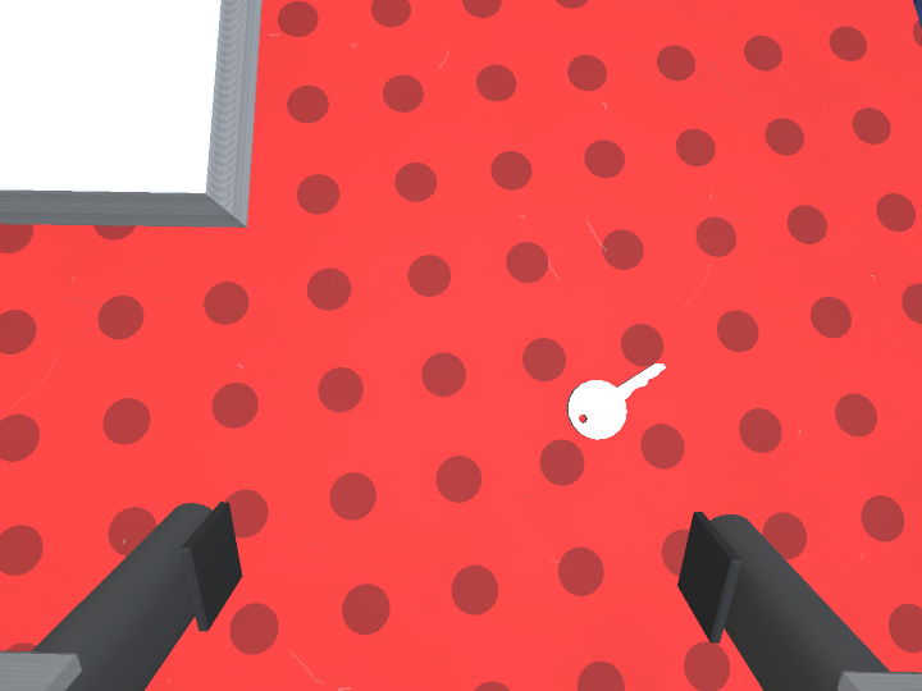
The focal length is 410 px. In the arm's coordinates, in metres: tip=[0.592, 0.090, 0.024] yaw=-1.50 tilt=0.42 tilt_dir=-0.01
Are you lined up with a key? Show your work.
Key: at (605, 403)
Spot straight below the gripper: (454, 477)
Gap right in the picture ≈ 0.067 m
Gap up in the picture ≈ 0.033 m
Picture right, in the arm's axes = (cos(yaw), sin(yaw)) = (cos(-1.50), sin(-1.50)) = (0.071, -0.997)
Picture up, in the arm's axes = (-sin(yaw), cos(yaw)) = (0.997, 0.071)
Move = gap right × picture right + gap up × picture up = 0.067 × (0.071, -0.997) + 0.033 × (0.997, 0.071) = (0.038, -0.064) m
New position = tip + move = (0.592, 0.090) + (0.038, -0.064) = (0.630, 0.026) m
Distance to move = √(0.038² + (-0.064)²) = 0.074 m
Lined up (within 0.02 m)? 0.074 ≥ 0.02, so no
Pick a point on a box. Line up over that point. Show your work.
Box: at (127, 111)
Spot straight below the gripper: (454, 477)
Gap right in the picture ≈ -0.131 m
Gap up in the picture ≈ 0.144 m
Picture right, in the arm's axes = (cos(yaw), sin(yaw)) = (cos(-1.50), sin(-1.50)) = (0.071, -0.997)
Picture up, in the arm's axes = (-sin(yaw), cos(yaw)) = (0.997, 0.071)
Move = gap right × picture right + gap up × picture up = -0.131 × (0.071, -0.997) + 0.144 × (0.997, 0.071) = (0.134, 0.141) m
New position = tip + move = (0.592, 0.090) + (0.134, 0.141) = (0.726, 0.231) m
Distance to move = √(0.134² + 0.141²) = 0.195 m
Lined up to begin with (within 0.02 m)? 0.195 ≥ 0.02, so no
